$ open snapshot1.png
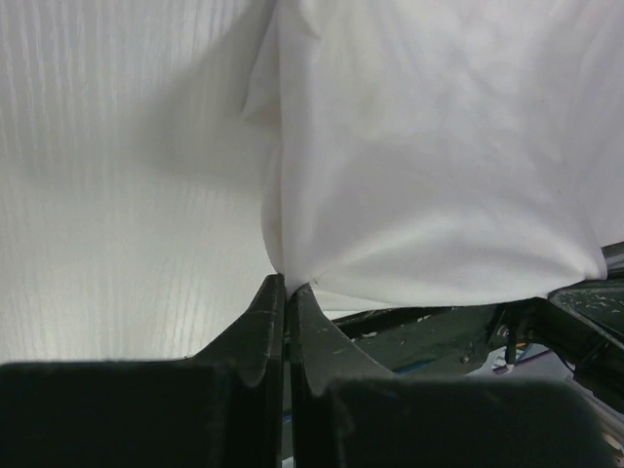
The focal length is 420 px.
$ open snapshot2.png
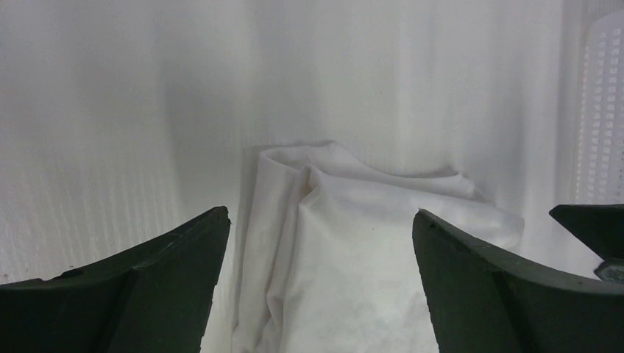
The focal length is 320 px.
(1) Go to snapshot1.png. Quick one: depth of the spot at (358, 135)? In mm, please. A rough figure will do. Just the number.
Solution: 215
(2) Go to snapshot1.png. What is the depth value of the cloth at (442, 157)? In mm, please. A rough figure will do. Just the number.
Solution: 244
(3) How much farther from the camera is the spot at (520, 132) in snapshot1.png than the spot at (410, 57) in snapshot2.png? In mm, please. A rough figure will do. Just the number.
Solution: 45
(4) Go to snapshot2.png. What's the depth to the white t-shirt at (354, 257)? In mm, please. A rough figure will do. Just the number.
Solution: 220
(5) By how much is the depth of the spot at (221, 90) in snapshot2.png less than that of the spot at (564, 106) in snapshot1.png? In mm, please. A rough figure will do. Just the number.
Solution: 149
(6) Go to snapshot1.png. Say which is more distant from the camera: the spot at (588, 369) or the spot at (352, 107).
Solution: spot at (588, 369)
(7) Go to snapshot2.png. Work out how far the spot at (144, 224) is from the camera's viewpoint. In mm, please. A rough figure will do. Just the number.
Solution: 171
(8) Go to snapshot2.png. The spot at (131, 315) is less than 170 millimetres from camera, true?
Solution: yes
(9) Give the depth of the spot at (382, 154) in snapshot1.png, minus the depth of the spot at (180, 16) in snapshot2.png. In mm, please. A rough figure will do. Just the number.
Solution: 57
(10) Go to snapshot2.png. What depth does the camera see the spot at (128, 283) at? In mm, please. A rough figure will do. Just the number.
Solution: 74
